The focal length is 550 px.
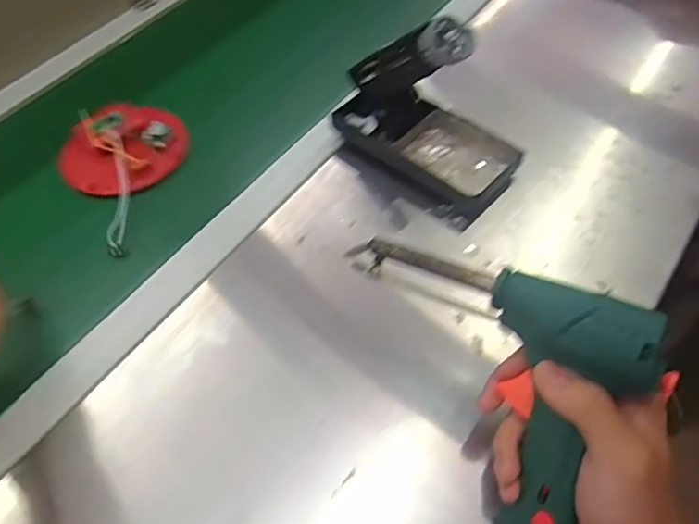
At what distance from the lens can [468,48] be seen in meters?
0.43

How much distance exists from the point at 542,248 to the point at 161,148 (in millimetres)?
362

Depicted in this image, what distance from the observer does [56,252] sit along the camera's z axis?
51.7cm

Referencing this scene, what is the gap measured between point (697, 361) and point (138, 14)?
3.595ft

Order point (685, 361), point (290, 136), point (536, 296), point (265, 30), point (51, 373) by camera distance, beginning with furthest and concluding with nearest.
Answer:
point (685, 361)
point (290, 136)
point (265, 30)
point (51, 373)
point (536, 296)

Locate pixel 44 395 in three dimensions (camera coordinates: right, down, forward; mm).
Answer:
(-224, 98, 395)

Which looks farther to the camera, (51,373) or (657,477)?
(51,373)

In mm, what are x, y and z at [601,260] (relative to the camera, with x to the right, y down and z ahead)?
(198, -1, 446)

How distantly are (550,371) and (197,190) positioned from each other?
0.79m

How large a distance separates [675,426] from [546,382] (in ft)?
3.45

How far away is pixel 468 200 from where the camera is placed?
47.1 cm

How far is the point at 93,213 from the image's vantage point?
0.53 metres

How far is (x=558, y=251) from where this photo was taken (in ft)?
1.52

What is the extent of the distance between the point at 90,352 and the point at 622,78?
7.221ft

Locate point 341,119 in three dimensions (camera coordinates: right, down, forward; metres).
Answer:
(-0.008, -0.135, 0.523)

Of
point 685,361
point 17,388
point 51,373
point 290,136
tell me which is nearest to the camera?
point 51,373

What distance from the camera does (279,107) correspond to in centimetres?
87.0

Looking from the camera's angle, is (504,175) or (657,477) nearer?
(657,477)

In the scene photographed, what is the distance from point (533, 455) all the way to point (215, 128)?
2.503 feet

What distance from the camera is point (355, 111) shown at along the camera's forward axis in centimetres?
52.3

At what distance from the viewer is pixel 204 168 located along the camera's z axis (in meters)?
0.95

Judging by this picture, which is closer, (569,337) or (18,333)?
(569,337)

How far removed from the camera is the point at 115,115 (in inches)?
21.13
